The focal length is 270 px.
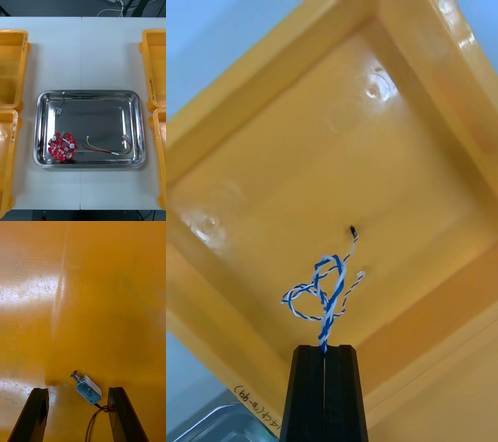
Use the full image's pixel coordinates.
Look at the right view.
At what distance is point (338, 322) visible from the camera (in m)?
0.310

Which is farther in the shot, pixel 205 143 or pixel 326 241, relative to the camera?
pixel 326 241

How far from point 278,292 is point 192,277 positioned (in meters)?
0.090

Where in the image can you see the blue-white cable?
(326,293)

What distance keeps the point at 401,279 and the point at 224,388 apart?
0.800 feet

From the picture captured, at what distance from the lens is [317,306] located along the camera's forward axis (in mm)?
305

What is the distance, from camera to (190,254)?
287 mm

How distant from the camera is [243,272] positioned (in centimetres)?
29.4

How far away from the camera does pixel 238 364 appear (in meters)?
0.253

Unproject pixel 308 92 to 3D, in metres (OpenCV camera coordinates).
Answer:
(-0.017, -0.126, 0.265)

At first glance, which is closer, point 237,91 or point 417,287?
point 237,91

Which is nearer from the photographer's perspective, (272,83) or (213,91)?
(213,91)

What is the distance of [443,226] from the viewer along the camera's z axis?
0.972 feet

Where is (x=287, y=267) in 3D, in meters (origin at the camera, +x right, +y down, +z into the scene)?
(-0.041, 0.051, 0.296)

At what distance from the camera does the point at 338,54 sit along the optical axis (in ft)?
0.856

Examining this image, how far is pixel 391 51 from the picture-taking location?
0.263 meters

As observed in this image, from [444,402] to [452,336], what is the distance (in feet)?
0.500

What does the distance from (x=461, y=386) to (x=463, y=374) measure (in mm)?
16
